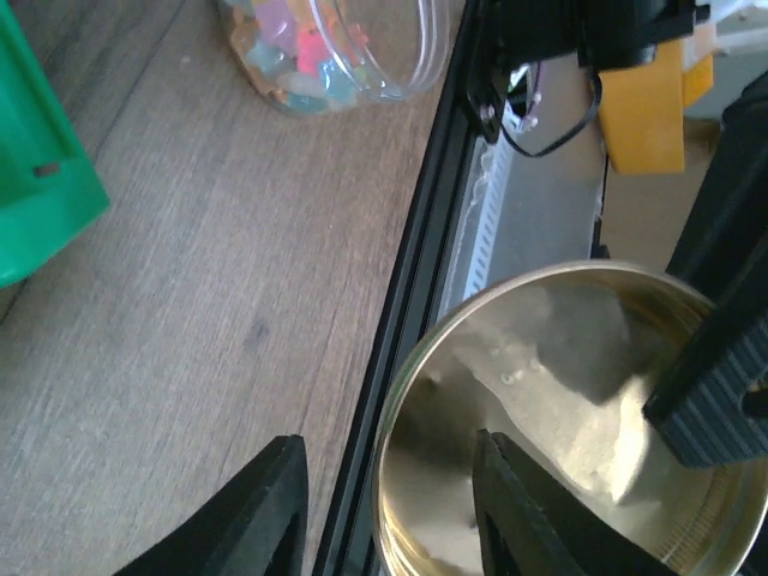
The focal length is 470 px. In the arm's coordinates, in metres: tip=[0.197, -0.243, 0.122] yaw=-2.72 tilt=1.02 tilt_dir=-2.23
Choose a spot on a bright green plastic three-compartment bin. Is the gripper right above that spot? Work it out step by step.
Bright green plastic three-compartment bin: pixel (52, 192)
Where the gripper would land: (117, 390)
Gap right in the image ~ -0.040 m
Gap up in the image ~ 0.056 m
Image right, in the arm's axes = (cos(yaw), sin(yaw)) = (cos(-2.72), sin(-2.72)) = (-0.912, -0.409)
Image up, in the arm's axes = (-sin(yaw), cos(yaw)) = (0.409, -0.912)
Move = gap right * image right + gap up * image up = -0.040 * (-0.912, -0.409) + 0.056 * (0.409, -0.912) = (0.059, -0.035) m
Goal = tip + move = (0.197, -0.243) + (0.059, -0.035) = (0.256, -0.278) m
Length of the move = sqrt(0.059**2 + (-0.035)**2) = 0.069 m
Lined up (within 0.02 m)? 0.069 >= 0.02, so no
